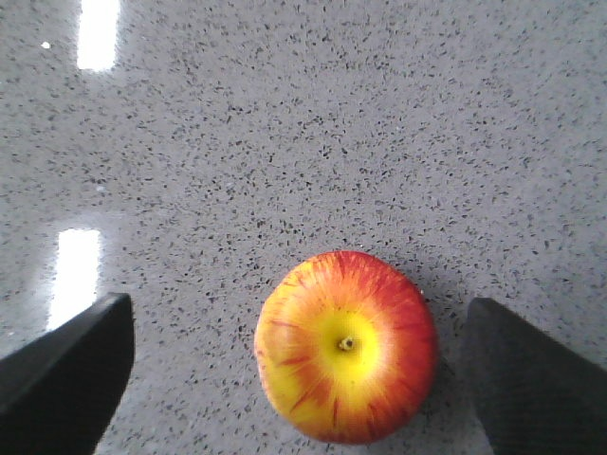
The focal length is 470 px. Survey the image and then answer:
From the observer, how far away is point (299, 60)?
0.277 metres

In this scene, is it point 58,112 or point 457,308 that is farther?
point 58,112

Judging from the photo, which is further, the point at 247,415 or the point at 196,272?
the point at 196,272

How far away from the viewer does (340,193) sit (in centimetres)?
25.0

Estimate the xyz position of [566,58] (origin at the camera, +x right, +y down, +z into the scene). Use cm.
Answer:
(15.0, -8.7, 26.7)

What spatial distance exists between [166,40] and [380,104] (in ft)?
0.448

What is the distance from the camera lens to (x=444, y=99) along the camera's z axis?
0.865 feet

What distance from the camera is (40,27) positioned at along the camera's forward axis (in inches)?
11.68

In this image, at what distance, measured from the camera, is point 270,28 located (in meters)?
0.285

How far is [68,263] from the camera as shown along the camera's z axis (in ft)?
0.813

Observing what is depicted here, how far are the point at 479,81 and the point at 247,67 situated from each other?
0.134 meters

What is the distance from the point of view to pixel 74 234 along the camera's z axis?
0.252 metres

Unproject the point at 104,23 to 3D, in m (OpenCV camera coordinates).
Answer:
(-0.123, -0.118, 0.294)

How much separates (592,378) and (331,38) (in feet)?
0.803

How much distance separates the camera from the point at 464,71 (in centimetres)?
26.8

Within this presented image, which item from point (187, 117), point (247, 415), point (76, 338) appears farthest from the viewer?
point (187, 117)

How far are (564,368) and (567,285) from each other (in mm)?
173

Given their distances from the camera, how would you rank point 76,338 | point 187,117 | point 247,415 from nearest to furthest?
point 76,338 < point 247,415 < point 187,117

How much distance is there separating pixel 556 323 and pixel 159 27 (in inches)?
10.84

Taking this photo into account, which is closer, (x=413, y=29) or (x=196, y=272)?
(x=196, y=272)

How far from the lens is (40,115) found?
27.6 cm

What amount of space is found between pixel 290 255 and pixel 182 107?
0.358 feet

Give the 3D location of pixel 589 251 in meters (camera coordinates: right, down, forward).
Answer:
(0.142, 0.020, 0.234)
